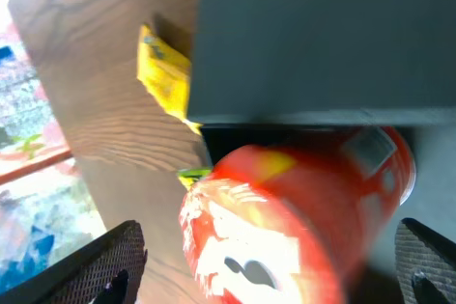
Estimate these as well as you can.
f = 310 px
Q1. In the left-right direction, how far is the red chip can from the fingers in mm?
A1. My estimate is 7 mm right.

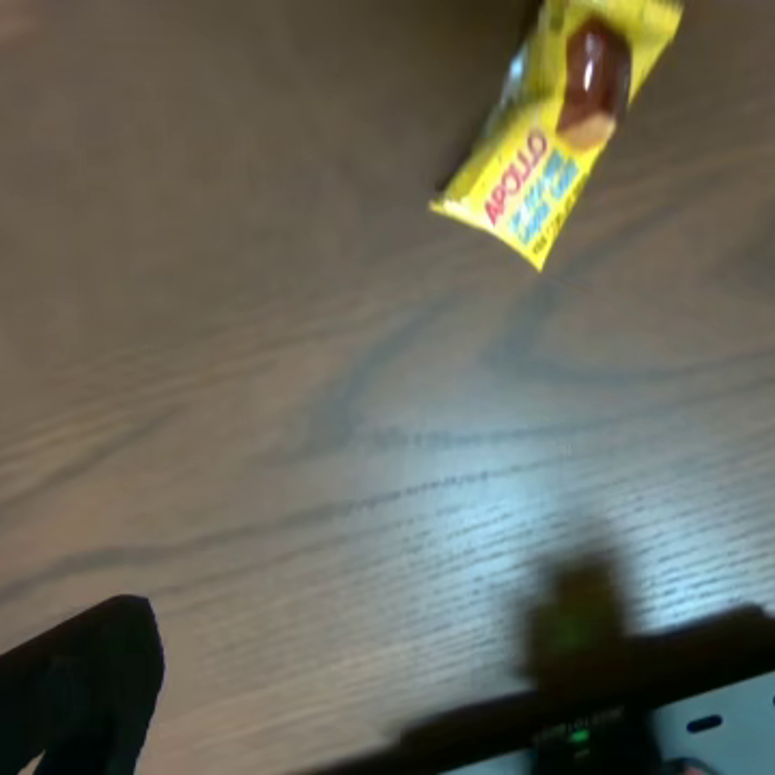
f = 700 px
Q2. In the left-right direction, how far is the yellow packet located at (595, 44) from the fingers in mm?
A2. My estimate is 45 mm right.

